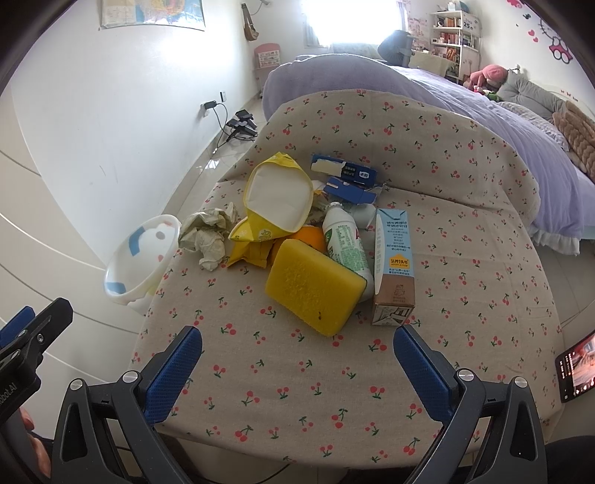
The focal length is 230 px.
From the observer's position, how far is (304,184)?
0.844 feet

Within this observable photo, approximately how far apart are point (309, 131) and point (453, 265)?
0.897 ft

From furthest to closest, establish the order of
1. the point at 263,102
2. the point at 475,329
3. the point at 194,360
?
the point at 263,102, the point at 475,329, the point at 194,360

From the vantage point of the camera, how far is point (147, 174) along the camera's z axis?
0.686 metres

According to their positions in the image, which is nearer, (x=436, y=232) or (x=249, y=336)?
(x=249, y=336)

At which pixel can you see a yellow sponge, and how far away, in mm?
[314, 290], 197 mm

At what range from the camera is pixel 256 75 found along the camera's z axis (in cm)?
213.3

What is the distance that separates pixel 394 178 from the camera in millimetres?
318

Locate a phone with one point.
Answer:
(575, 366)

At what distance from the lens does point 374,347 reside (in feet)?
0.656

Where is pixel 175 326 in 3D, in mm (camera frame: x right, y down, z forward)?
(-143, 75, 229)

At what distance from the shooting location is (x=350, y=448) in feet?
0.473

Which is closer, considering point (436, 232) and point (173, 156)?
point (436, 232)

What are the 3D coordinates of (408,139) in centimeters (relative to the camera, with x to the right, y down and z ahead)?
(15.6, -17.6, 26.8)

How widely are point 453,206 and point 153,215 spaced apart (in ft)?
3.045

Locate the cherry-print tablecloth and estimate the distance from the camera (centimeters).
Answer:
(335, 391), 17.9 centimeters

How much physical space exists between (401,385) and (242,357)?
0.505 ft

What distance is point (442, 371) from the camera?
6.6 cm

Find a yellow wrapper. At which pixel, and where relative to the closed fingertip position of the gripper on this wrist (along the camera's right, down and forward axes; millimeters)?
(277, 202), offset (-24, -99, 109)

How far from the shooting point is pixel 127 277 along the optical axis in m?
0.366

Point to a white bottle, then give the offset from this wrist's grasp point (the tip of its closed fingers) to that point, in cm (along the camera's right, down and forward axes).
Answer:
(346, 246), offset (4.7, -5.2, 9.9)

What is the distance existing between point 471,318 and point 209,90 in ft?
5.478

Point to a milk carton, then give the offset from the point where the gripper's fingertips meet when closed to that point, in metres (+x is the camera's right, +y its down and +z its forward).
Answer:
[394, 266], offset (0.084, -0.032, 0.064)
